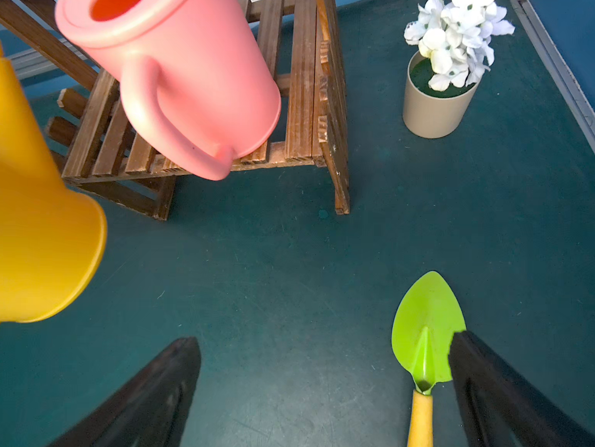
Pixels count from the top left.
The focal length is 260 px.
(1) Where along the depth axis is the spot at pixel [19, 171], counting from the camera (mm)?
Solution: 168
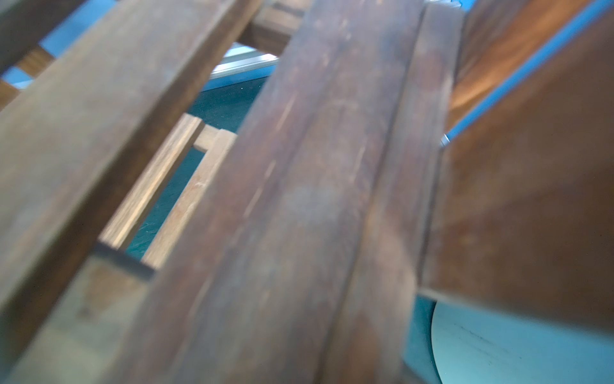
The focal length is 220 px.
(2) Where along the depth axis is the spot at pixel [508, 351], counting from the camera (mm)?
Solution: 189
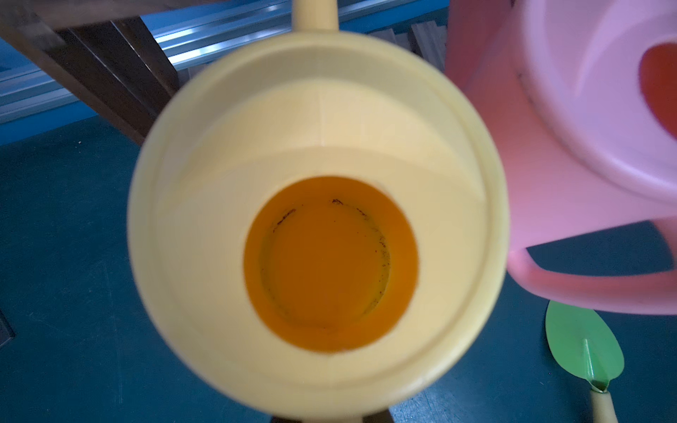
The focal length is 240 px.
(3) Where along the depth axis is the spot at pixel [566, 341], counting from the camera (mm)?
Solution: 306
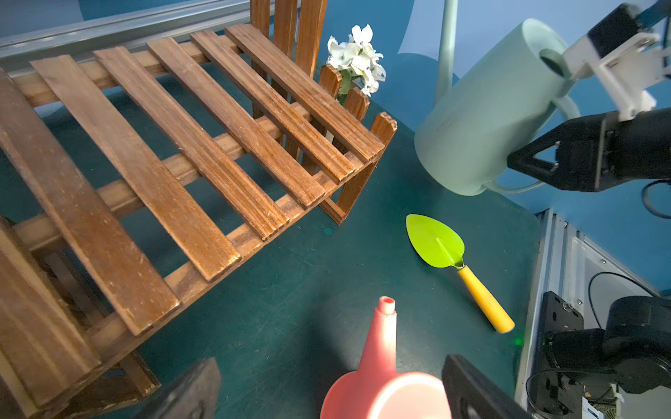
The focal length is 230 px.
(4) Where along the depth axis is the spot at pixel [605, 383], counting from the camera (mm)?
Solution: 299
